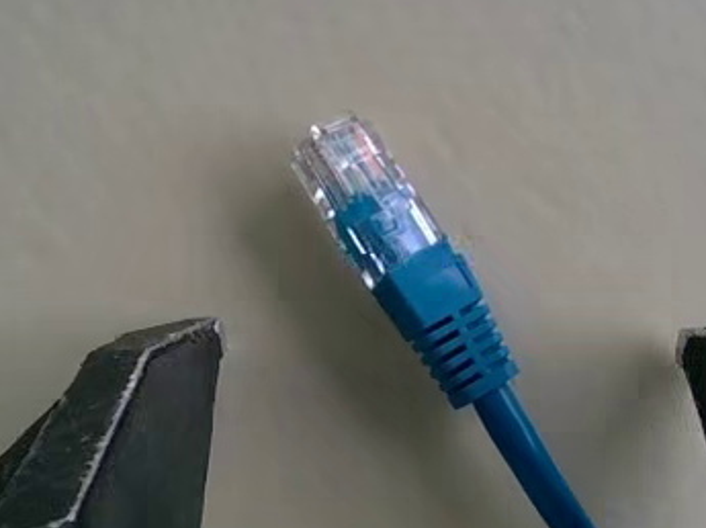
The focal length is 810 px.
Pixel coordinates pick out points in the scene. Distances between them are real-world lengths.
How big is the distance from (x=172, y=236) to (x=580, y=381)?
0.058 m

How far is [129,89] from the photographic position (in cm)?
11.1

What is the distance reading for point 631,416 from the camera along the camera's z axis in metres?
0.106

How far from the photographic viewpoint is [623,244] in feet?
0.356

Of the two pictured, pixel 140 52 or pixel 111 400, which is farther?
pixel 140 52

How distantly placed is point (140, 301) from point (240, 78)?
33mm

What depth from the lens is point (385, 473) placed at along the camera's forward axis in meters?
0.107

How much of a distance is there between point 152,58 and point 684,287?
0.255 ft

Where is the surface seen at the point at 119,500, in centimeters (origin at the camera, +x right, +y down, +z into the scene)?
(-1.9, 1.9, 6.6)

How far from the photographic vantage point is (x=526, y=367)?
0.107 metres

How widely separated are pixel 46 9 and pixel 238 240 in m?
0.040

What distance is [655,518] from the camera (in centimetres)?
10.4

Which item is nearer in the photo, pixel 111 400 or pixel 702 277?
pixel 111 400

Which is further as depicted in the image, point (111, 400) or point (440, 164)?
point (440, 164)

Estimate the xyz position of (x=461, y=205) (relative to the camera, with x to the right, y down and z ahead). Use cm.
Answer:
(1.5, -0.8, 11.0)

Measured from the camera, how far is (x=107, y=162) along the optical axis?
0.364 feet

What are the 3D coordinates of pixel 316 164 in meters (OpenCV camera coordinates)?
(-0.004, -0.012, 0.099)

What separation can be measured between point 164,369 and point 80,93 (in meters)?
0.048

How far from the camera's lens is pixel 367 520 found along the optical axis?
4.17 inches

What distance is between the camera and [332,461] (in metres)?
0.107
